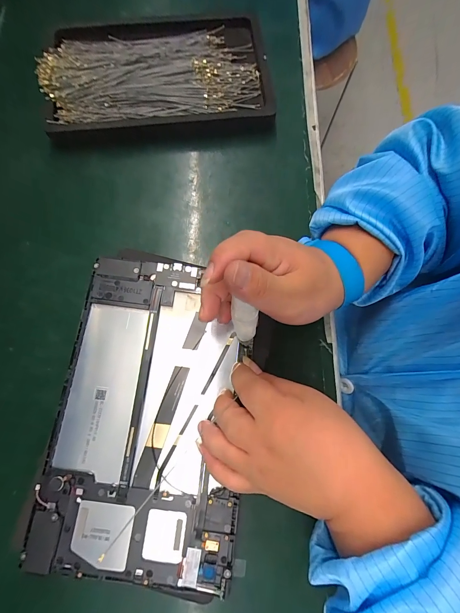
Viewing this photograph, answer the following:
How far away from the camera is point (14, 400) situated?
0.255 metres

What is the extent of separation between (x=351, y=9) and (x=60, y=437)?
3.434 feet

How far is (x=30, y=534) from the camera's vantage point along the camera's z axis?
21.0cm

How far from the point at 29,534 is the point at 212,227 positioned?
29.3 cm

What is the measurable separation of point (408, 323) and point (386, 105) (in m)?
1.733

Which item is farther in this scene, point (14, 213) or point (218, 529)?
point (14, 213)

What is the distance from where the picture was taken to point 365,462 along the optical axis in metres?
0.175

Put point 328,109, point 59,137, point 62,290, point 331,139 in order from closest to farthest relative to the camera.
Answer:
point 62,290 → point 59,137 → point 328,109 → point 331,139

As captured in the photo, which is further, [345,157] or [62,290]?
[345,157]

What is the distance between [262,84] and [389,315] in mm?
300

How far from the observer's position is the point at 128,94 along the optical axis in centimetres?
32.2

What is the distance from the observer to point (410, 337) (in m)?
0.250

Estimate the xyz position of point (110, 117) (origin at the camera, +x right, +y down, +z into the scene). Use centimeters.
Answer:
(-12.9, -20.6, 31.8)

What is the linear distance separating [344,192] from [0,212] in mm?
338

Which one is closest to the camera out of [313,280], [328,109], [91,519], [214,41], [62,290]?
[313,280]

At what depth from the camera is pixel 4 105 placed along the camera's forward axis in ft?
1.005

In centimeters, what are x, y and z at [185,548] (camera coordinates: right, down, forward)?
(-3.2, 17.6, 21.2)

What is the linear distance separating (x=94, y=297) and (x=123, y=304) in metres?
0.026

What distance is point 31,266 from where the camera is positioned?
28.9 cm

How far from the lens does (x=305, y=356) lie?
27.8 cm

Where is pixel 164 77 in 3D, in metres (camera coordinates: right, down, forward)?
(-0.074, -0.255, 0.327)

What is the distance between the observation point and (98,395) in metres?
0.238
